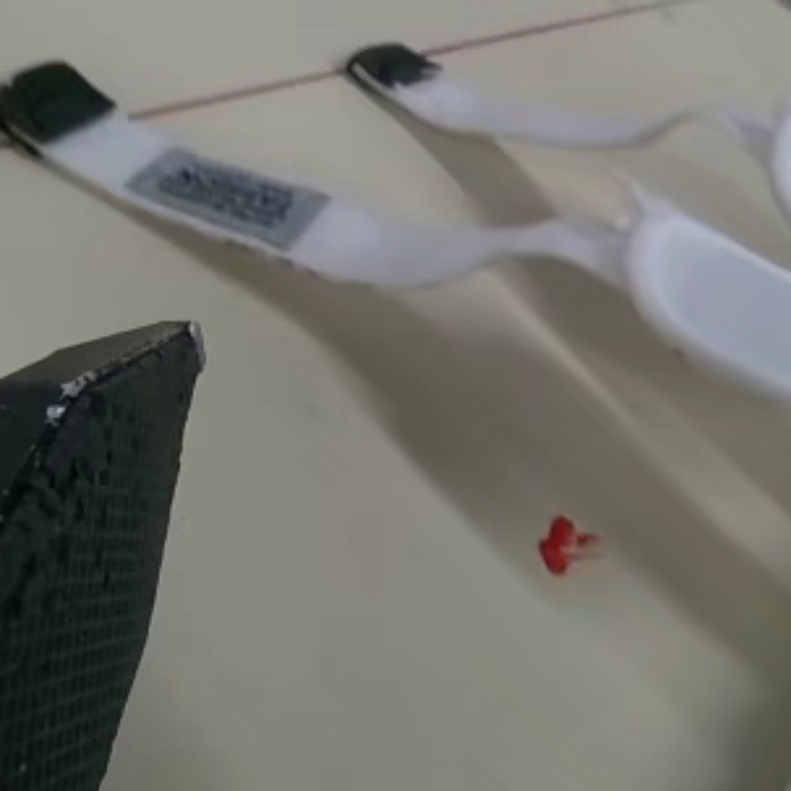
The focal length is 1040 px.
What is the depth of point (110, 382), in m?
0.079
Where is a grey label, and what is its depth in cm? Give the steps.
Location: (233, 199)
Opposite edges: (144, 169), (310, 224)
Size in the image = sqrt((310 - 144)**2 + (224 - 169)**2) = 175 px
True size ~ 3.7 cm
Distance from the camera = focal length * true size / size in the image = 1040 * 3.7 / 175 = 22.0 cm
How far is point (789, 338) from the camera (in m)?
0.190
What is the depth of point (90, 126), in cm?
22.1
